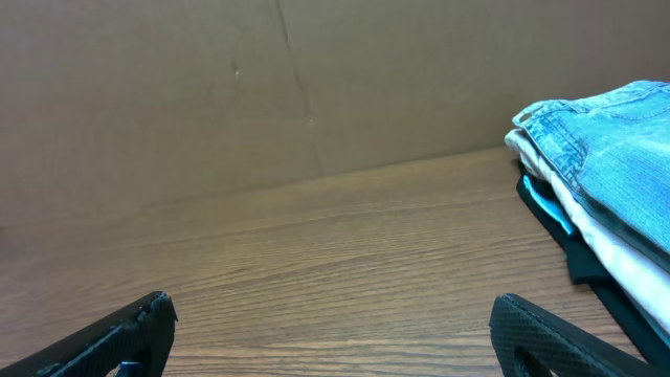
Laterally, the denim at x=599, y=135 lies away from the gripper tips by 28 centimetres right.
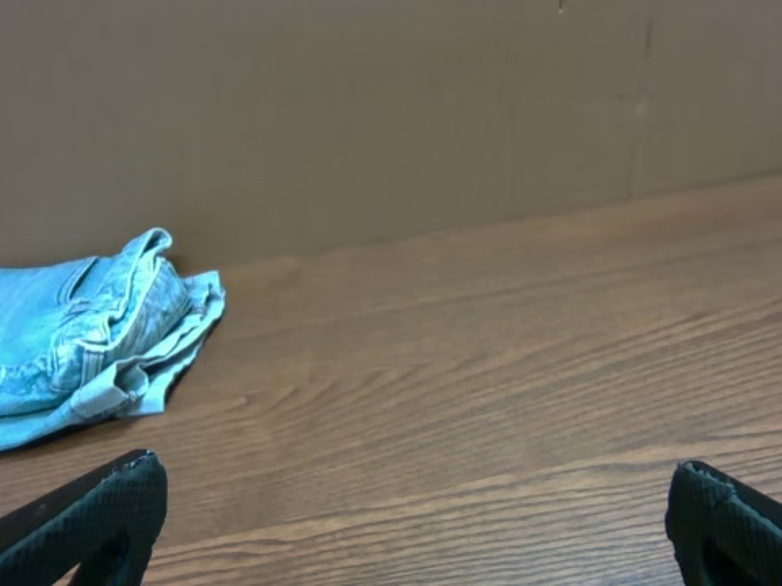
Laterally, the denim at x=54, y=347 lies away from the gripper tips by 29 centimetres left.
